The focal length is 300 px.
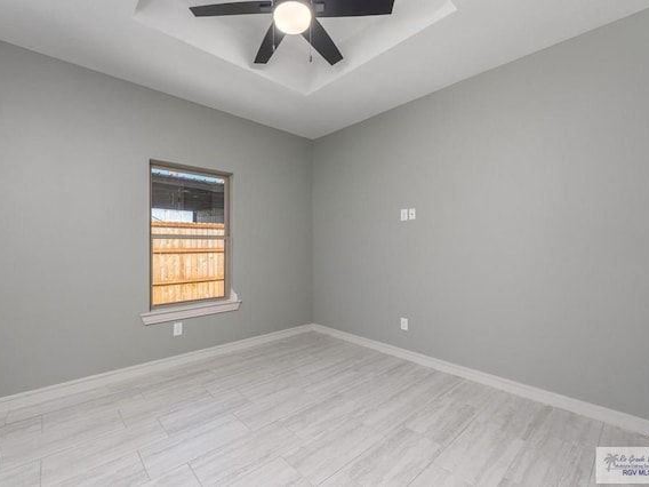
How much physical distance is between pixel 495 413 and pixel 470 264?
1.19 meters

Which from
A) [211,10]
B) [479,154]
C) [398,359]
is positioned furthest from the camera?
[398,359]

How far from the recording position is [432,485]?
156 centimetres

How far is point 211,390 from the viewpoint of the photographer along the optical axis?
2536 millimetres

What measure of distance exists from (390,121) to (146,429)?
3565 mm

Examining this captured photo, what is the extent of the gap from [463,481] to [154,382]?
2.49m

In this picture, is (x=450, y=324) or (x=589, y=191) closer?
(x=589, y=191)

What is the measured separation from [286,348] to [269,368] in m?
0.61

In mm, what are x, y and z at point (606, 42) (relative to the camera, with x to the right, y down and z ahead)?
(1951, -1393, 2164)

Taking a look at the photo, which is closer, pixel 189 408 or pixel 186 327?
pixel 189 408

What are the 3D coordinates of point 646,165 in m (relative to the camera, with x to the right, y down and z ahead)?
(2.06, -0.50, 2.01)

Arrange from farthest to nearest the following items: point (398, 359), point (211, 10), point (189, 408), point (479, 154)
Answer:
point (398, 359) → point (479, 154) → point (189, 408) → point (211, 10)

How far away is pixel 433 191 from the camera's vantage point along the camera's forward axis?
10.1 ft

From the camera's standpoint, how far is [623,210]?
2.10 metres

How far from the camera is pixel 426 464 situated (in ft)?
5.59

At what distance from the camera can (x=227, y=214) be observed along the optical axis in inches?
142

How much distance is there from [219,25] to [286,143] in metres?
1.74

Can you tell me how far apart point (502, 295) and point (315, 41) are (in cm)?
252

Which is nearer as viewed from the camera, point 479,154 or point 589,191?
point 589,191

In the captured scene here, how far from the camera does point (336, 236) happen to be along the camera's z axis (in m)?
4.06

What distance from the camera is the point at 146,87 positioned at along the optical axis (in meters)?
2.89

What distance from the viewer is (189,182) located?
3.33 metres

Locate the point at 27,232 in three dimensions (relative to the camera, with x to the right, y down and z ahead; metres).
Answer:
(-2.31, -0.08, 2.28)
